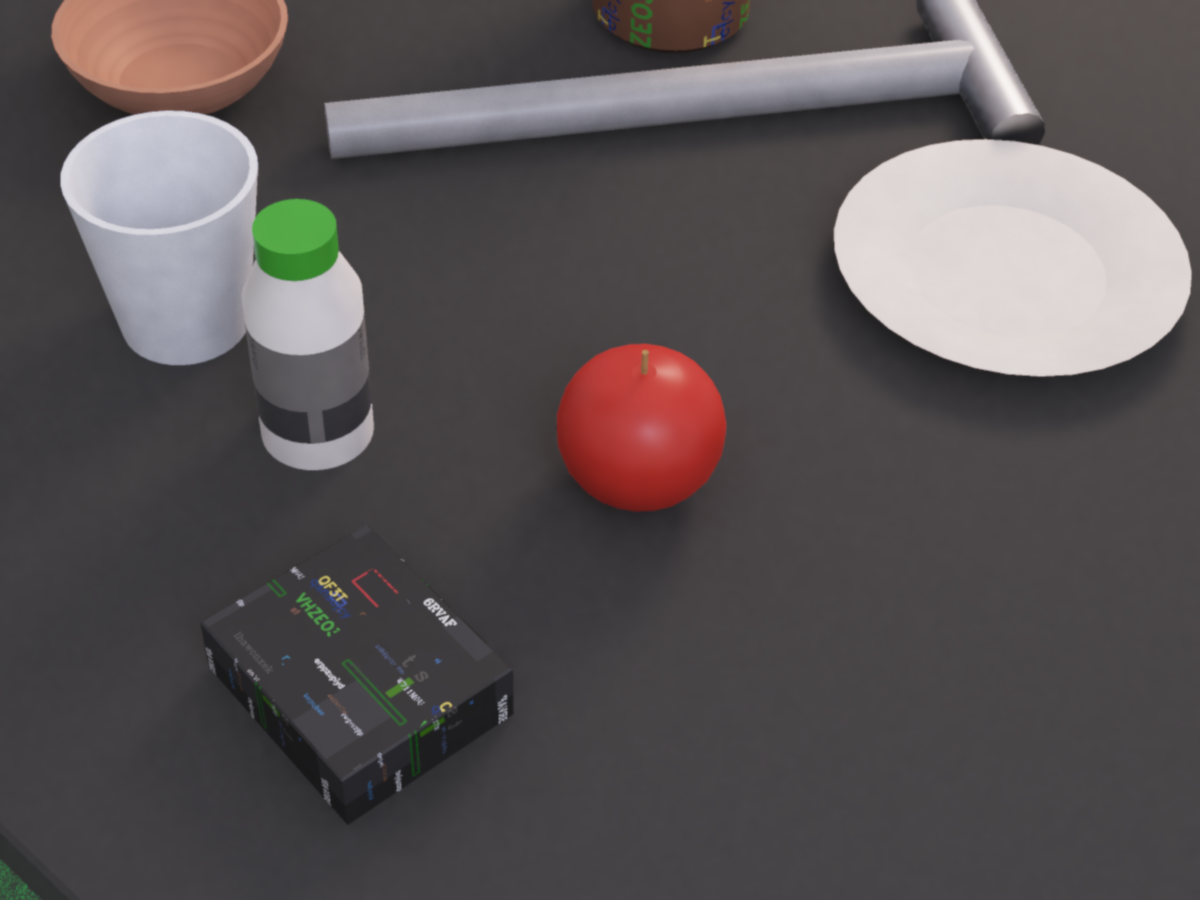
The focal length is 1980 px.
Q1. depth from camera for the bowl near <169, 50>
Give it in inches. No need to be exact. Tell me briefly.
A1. Around 37 inches.

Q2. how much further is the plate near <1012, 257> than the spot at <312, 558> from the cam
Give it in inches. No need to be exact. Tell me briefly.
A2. Just about 6 inches.

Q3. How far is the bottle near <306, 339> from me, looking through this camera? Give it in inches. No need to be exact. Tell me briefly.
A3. 28 inches, roughly.

